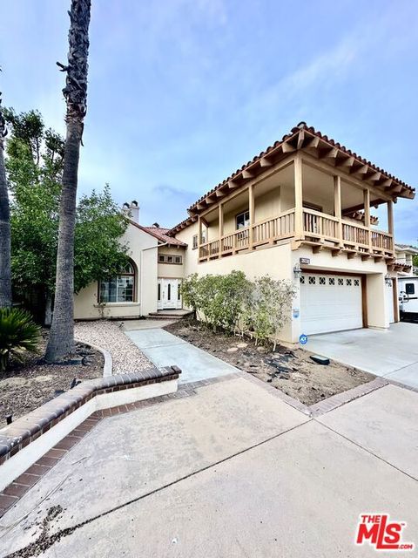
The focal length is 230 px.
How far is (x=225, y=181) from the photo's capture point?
9.44 m

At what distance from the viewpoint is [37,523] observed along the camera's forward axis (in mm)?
1828

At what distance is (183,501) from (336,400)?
3056mm

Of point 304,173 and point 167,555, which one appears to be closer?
point 167,555

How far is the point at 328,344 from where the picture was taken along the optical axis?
7.41 metres

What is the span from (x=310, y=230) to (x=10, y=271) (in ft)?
27.5

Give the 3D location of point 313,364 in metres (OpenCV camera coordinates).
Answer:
(2.60, 2.12, 5.57)

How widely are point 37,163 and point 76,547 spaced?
60.3ft

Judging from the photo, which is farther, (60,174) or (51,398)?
(60,174)

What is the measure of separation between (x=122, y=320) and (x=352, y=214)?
1368cm

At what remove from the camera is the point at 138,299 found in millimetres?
13047

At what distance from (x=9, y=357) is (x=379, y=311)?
12.9 meters

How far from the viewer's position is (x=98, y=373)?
14.5ft

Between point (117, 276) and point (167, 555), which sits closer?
point (167, 555)

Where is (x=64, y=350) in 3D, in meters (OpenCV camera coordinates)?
(-3.11, 1.53, 4.86)

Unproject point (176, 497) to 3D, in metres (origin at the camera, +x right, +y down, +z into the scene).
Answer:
(-0.30, 2.01, 2.07)

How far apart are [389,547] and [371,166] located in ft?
32.2

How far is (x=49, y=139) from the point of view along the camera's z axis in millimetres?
14133

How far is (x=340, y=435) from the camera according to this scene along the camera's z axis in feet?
9.83

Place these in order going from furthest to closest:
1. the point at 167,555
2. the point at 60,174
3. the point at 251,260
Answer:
the point at 60,174, the point at 251,260, the point at 167,555

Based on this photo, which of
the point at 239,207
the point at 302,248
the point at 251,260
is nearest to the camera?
the point at 302,248

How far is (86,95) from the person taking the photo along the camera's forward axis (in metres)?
5.13

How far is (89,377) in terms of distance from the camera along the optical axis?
4.20 m
